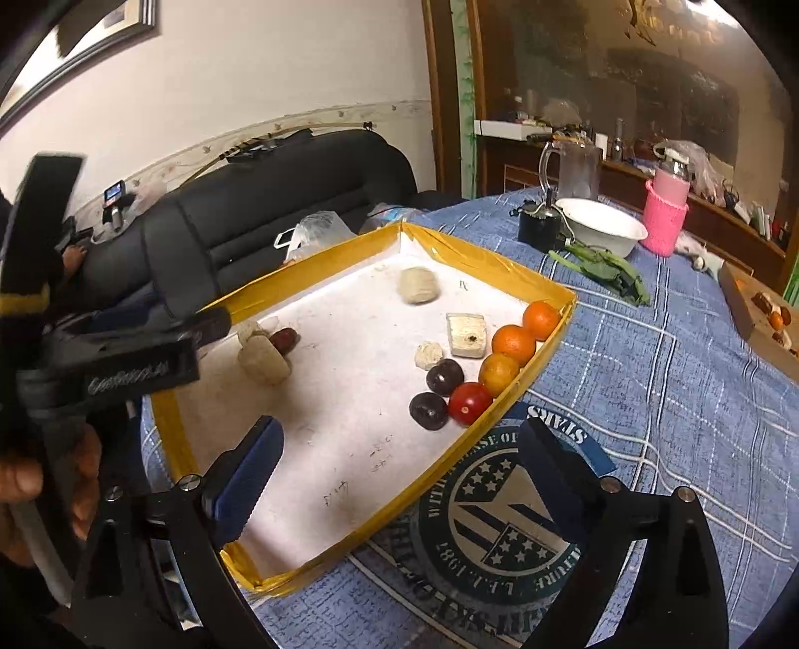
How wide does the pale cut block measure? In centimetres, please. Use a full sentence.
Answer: The span of the pale cut block from edge to edge is 3.0 cm.
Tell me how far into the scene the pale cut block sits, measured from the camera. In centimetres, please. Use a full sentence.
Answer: Along the camera's viewing axis, the pale cut block is 22.4 cm out.
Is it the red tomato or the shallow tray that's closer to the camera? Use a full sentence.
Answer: Of the red tomato and the shallow tray, the camera is closer to the red tomato.
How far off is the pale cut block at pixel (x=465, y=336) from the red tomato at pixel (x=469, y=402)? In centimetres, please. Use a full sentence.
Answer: As the crow flies, the red tomato to the pale cut block is 5.7 cm.
